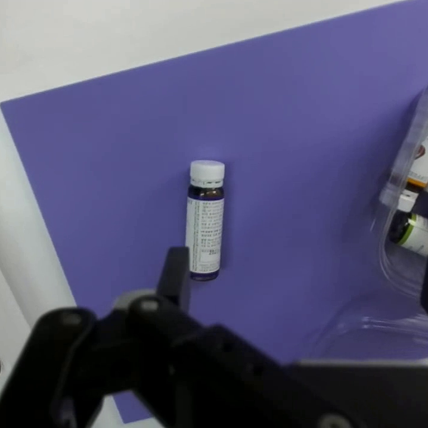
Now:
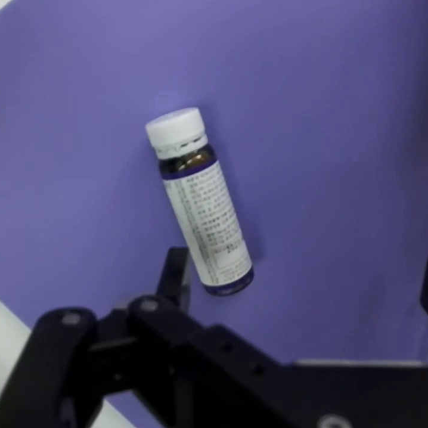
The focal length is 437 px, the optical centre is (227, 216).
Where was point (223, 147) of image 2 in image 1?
[230, 191]
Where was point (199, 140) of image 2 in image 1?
[219, 183]
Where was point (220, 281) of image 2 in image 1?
[198, 269]
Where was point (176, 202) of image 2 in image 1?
[190, 213]
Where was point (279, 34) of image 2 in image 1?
[285, 142]
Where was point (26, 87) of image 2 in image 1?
[131, 115]
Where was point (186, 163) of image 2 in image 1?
[205, 192]
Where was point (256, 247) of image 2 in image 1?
[225, 258]
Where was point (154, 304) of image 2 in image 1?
on the gripper
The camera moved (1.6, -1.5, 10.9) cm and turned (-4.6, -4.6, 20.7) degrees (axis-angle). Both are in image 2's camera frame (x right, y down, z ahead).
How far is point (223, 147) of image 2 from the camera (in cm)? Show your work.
Match in image 1: (230, 191)
Lens distortion: small
Without the rotation = (230, 191) rotated by (4.6, 4.6, -20.7) degrees = (249, 150)
Disparity in x = 249 - 223 = 26 px
Pixels from centre = 249 - 227 = 22 px
Depth = (focal length * move right - pixels from centre * move ahead) / disparity = (437 * 1.6 - 22 * 10.9) / 26 = (699.2 - 239.8) / 26 = 459.4 / 26 = 17.7 cm
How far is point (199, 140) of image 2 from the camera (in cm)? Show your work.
Match in image 1: (219, 183)
Lens distortion: small
Without the rotation = (219, 183) rotated by (4.6, 4.6, -20.7) degrees = (236, 147)
Disparity in x = 236 - 199 = 37 px
Pixels from centre = 236 - 227 = 9 px
Depth = (focal length * move right - pixels from centre * move ahead) / disparity = (437 * 1.6 - 9 * 10.9) / 37 = (699.2 - 98.1) / 37 = 601.1 / 37 = 16.2 cm
